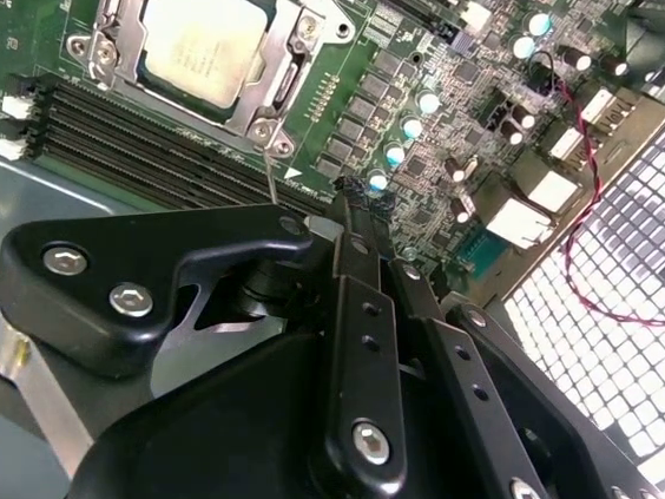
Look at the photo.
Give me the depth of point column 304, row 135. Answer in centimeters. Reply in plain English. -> The distance from the camera to point column 304, row 135 comes out to 20.9 cm.
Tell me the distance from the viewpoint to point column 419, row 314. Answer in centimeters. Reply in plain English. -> The distance from the camera to point column 419, row 314 is 10.5 cm.
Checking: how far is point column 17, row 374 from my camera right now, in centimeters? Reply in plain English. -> The camera is separated from point column 17, row 374 by 7.4 cm.
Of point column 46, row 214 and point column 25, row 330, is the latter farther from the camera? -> No
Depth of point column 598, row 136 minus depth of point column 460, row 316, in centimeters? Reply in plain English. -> From the viewpoint, point column 598, row 136 is farther than point column 460, row 316 by approximately 7.8 cm.
